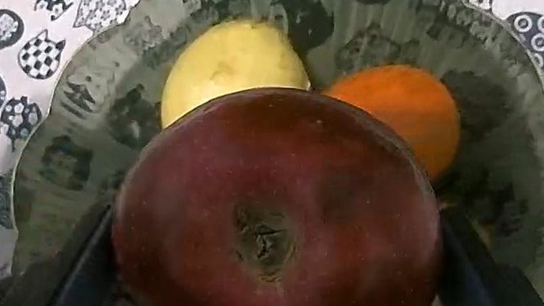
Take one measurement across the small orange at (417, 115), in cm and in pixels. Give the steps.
Real size ≈ 4.8 cm
Edges: (363, 71), (457, 148)
Apparent size = √((457 - 363)² + (148 - 71)²) = 122 px
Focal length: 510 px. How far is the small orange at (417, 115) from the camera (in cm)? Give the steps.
Distance = focal length · real size / apparent size = 510 · 4.8 / 122 = 20.1 cm
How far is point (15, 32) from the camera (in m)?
0.336
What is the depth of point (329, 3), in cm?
27.1
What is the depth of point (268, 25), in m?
0.220
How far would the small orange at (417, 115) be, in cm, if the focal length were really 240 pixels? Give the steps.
Distance = focal length · real size / apparent size = 240 · 4.8 / 122 = 9.4 cm
